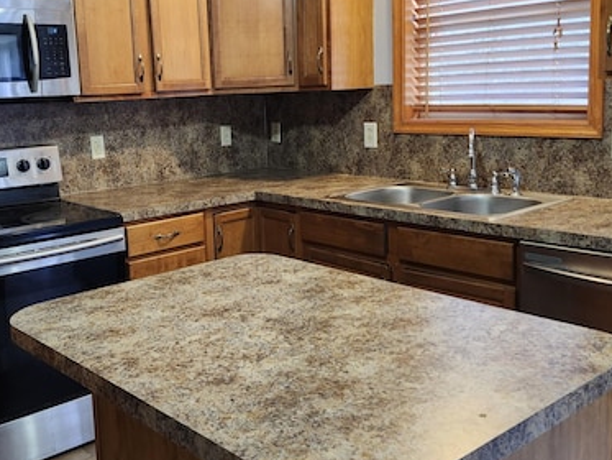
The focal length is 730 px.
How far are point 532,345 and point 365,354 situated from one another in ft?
0.97

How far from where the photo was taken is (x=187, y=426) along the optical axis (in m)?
1.05

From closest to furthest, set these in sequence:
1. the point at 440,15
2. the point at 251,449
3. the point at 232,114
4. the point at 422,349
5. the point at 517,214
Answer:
the point at 251,449 → the point at 422,349 → the point at 517,214 → the point at 440,15 → the point at 232,114

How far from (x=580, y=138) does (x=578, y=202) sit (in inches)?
10.6

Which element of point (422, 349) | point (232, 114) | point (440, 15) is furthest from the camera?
point (232, 114)

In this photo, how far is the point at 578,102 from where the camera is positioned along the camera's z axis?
115 inches

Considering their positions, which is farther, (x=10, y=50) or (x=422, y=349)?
(x=10, y=50)

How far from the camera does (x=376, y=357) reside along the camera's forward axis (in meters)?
1.29

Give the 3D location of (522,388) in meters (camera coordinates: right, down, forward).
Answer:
(0.33, 0.24, 1.15)

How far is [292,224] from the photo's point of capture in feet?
10.6

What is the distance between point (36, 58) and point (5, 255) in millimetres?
820

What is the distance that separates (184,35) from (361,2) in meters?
0.86

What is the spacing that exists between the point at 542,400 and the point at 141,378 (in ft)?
2.06

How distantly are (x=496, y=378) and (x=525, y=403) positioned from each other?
94 millimetres

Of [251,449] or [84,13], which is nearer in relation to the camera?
[251,449]

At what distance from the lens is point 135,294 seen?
1683 mm

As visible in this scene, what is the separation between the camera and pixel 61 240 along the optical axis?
2.68 m

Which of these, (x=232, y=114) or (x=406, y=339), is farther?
(x=232, y=114)

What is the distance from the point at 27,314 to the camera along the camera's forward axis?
157 centimetres

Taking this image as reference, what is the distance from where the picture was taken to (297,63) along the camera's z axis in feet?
11.4

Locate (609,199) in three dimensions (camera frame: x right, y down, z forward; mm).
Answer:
(1129, -117, 2806)

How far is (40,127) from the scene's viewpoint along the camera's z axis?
326 cm

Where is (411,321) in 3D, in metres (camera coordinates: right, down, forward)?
(0.21, 0.18, 1.48)
